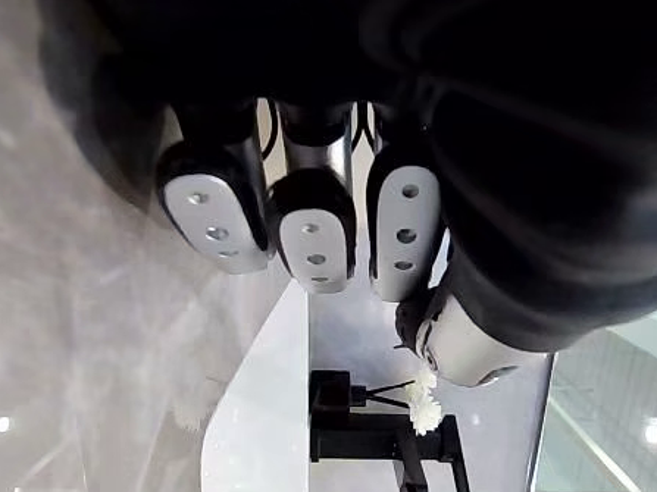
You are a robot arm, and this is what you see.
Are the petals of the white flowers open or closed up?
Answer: Open.
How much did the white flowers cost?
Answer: Can't tell from the photo.
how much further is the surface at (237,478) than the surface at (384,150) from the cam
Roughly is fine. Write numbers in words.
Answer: Three hundred twenty-one millimetres
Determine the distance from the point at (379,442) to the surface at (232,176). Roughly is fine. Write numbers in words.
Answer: Four hundred twenty-four millimetres
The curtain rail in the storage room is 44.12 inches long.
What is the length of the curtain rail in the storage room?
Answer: The curtain rail in the storage room is 44.12 inches long.
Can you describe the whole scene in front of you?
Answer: Black and silver robotic fingers with pale grey pads hang down from the top of the view. Below them are a white surface, a black frame-like structure and some small white flowers. A greyish, slightly glossy floor fills the left side, and a pale floor shows at the lower right.
